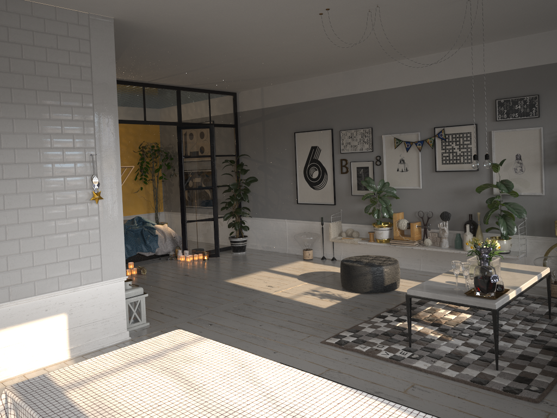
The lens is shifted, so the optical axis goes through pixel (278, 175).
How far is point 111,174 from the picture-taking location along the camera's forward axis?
4.41 metres

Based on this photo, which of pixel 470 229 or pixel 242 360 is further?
pixel 470 229

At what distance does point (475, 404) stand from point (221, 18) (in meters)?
3.79

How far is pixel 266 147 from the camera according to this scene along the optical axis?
8.83m

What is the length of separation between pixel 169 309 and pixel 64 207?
6.25 ft

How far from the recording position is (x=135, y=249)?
8086 mm

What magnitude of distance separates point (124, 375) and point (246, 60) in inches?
203

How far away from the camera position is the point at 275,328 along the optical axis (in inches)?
183

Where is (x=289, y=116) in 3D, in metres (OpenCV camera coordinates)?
(0.19, -1.05, 8.40)

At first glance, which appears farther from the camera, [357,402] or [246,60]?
[246,60]

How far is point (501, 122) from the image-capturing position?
19.7 feet

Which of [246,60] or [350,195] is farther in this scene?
[350,195]

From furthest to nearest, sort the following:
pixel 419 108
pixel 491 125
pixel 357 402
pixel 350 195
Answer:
pixel 350 195 → pixel 419 108 → pixel 491 125 → pixel 357 402

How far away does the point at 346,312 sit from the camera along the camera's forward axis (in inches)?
199

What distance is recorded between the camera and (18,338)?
12.6 feet

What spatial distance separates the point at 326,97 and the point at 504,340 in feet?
15.6

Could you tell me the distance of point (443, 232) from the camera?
251 inches

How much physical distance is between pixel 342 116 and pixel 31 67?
4.79 m

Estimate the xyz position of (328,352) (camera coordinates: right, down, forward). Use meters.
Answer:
(0.42, 1.47, 4.02)

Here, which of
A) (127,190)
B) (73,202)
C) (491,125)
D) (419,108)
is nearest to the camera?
(73,202)

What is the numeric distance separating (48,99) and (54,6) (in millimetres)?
796

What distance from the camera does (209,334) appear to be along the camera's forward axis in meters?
4.56

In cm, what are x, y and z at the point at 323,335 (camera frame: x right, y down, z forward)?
(42, 146, 442)
